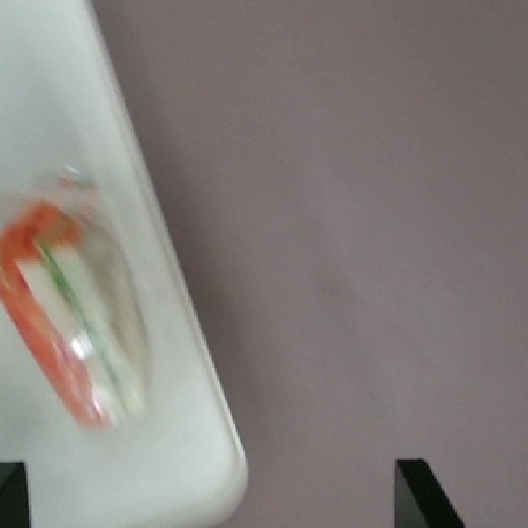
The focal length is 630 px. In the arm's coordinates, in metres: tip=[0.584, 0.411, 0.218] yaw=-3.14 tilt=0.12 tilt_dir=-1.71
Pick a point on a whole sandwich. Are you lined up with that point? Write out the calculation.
Whole sandwich: at (68, 303)
Spot straight below the gripper: (237, 335)
Offset right in the picture ≈ -0.079 m
Offset up in the picture ≈ 0.028 m
Picture right, in the arm's axes = (cos(yaw), sin(yaw)) = (cos(-3.14), sin(-3.14)) = (-1.000, -0.002)
Picture up, in the arm's axes = (-sin(yaw), cos(yaw)) = (0.002, -1.000)
Move = offset right × picture right + offset up × picture up = -0.079 × (-1.000, -0.002) + 0.028 × (0.002, -1.000) = (0.079, -0.028) m
Target = tip + move = (0.584, 0.411) + (0.079, -0.028) = (0.663, 0.383) m
Length of the move = √(0.079² + (-0.028)²) = 0.084 m
Lined up (within 0.02 m)? 0.084 ≥ 0.02, so no
